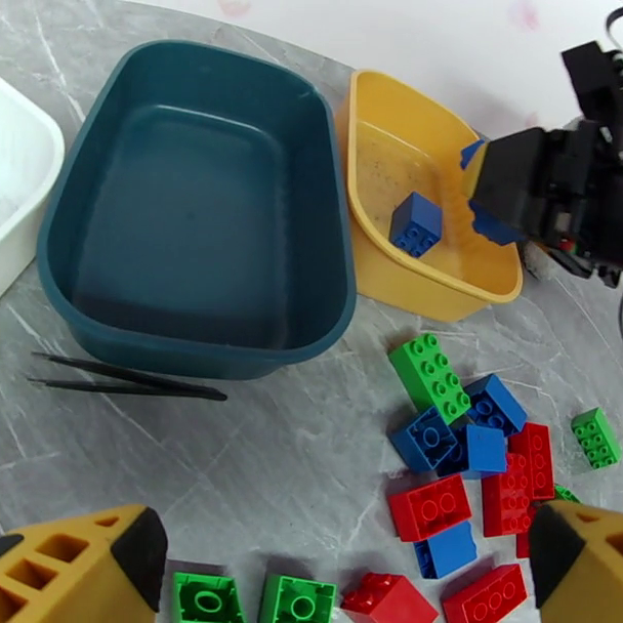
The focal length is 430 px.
### How far should the hand move laterally to line up with the dark teal tray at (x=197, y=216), in mm?
Left: 104 millimeters.

### Find the distance between the dark teal tray and the camera. Give it in mm.
Approx. 269 millimeters.

### To point my fingers straight at the dark teal tray, up or down in my image?
Up.

